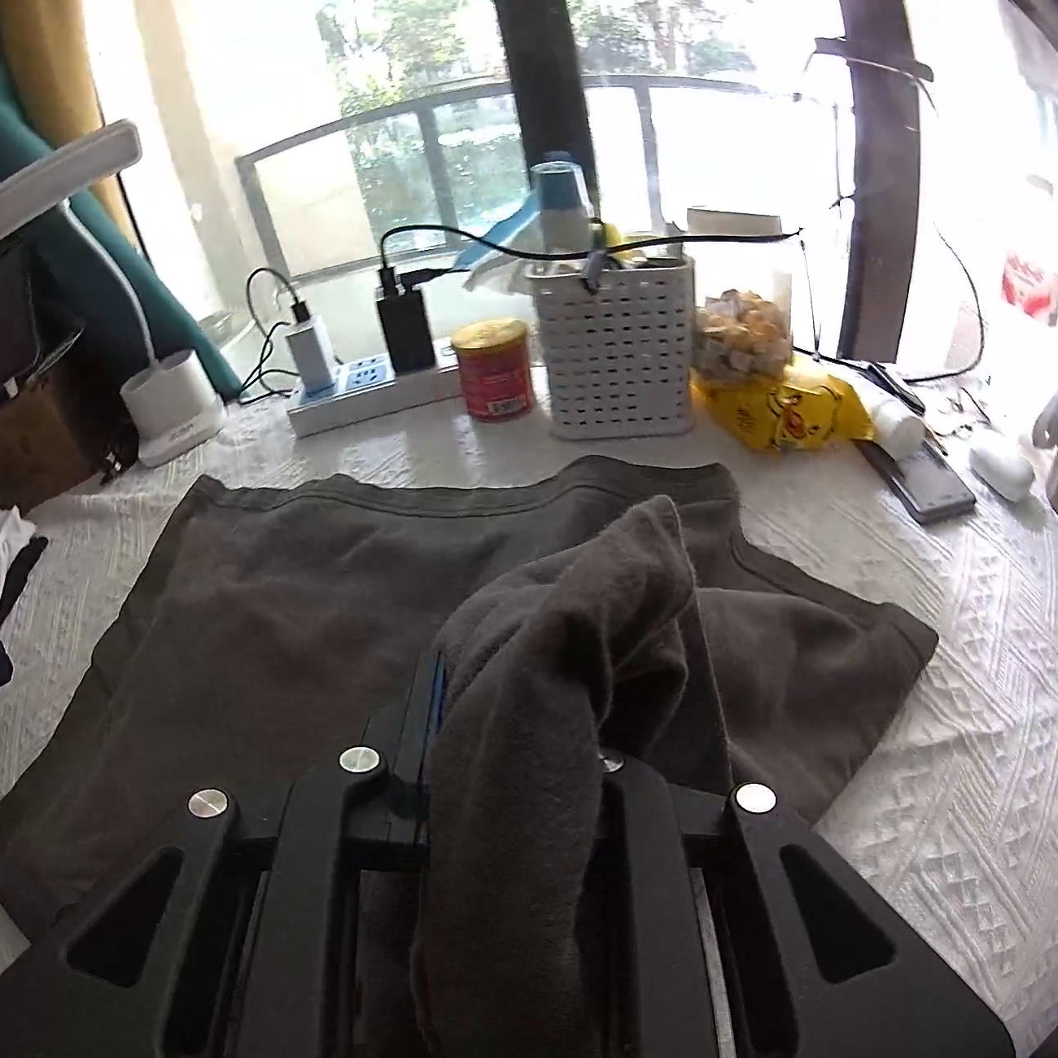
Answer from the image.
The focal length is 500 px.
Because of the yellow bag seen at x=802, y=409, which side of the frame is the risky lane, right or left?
right
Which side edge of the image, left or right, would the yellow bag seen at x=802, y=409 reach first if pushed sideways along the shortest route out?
right
